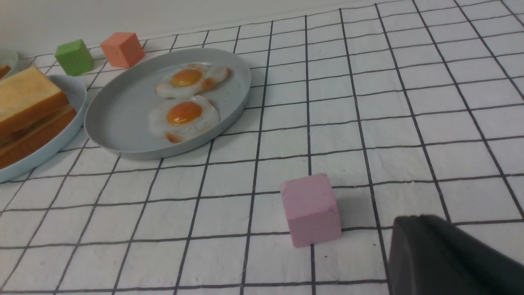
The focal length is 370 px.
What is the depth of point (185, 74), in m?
0.448
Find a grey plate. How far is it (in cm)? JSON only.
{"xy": [123, 105], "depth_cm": 44.2}
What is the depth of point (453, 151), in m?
0.303
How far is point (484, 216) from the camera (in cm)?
25.8
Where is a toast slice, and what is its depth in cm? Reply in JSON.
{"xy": [26, 141], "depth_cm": 40.3}
